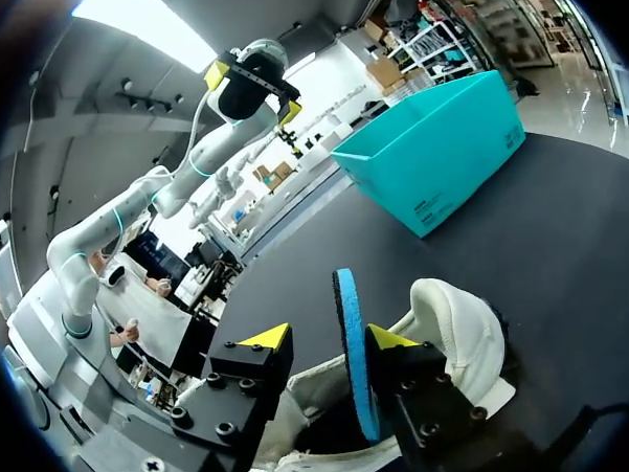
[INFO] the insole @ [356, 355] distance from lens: 7.4 cm.
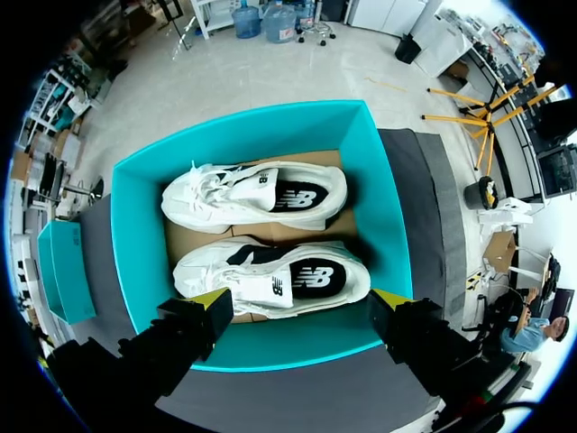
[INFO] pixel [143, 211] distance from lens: 23.6 cm.
